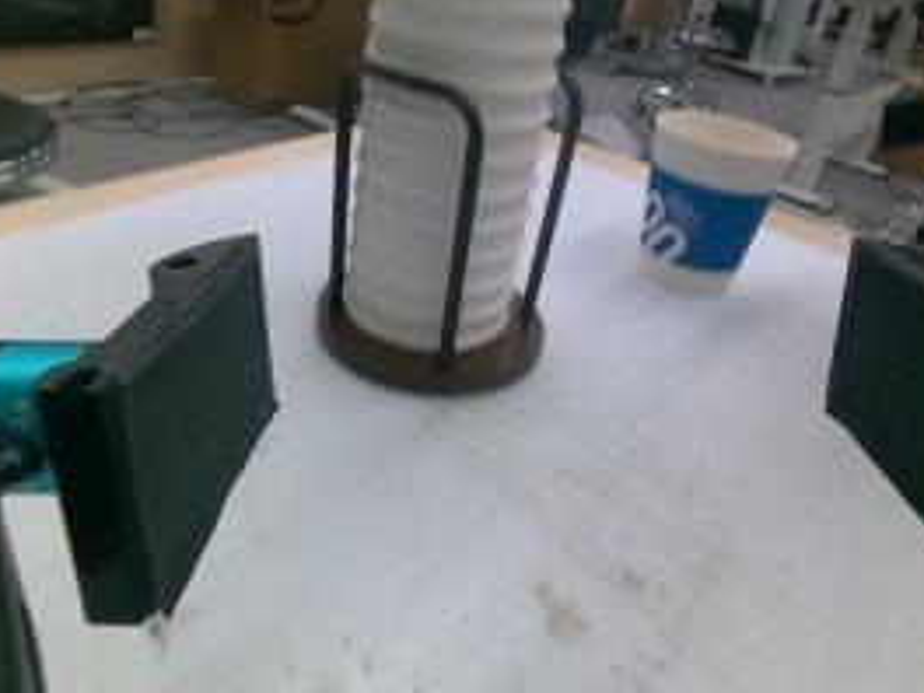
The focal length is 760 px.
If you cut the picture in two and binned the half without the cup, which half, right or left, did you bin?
left
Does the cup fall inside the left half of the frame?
no
